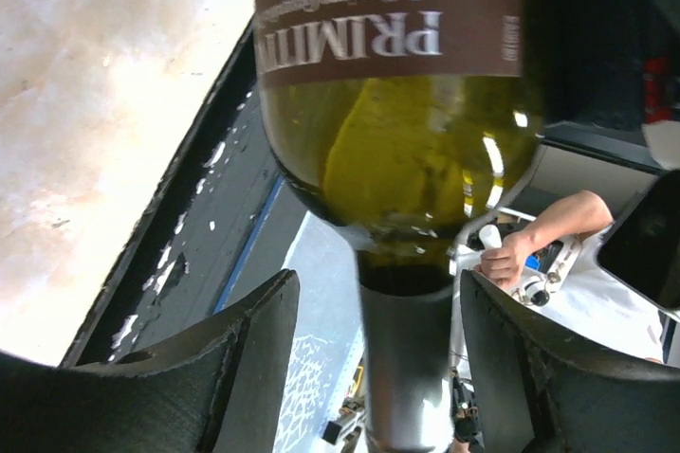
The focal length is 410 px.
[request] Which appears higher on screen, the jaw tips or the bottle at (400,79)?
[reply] the bottle at (400,79)
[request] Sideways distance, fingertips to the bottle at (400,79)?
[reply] 4 millimeters right
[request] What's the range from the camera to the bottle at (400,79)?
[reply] 76 millimeters
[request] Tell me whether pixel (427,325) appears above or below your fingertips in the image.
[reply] below
